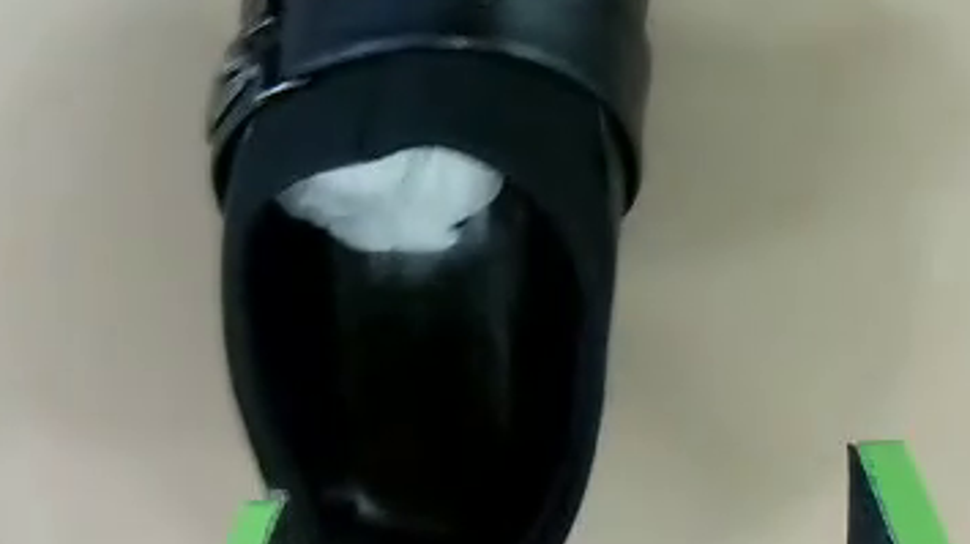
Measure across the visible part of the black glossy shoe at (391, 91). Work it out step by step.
Physical span ~ 7.5 cm
Edges: (222, 75), (641, 116)
Span in the image = sqrt((641 - 222)**2 + (116 - 75)**2) = 421 px
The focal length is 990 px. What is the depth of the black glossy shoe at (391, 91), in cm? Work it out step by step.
Distance = focal length * physical span / span in the image = 990 * 7.5 / 421 = 17.6 cm
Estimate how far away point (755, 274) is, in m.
0.26
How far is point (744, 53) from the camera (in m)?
0.24
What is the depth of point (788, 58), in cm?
23.9
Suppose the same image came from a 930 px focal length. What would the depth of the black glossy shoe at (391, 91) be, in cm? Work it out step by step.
Distance = focal length * physical span / span in the image = 930 * 7.5 / 421 = 16.6 cm
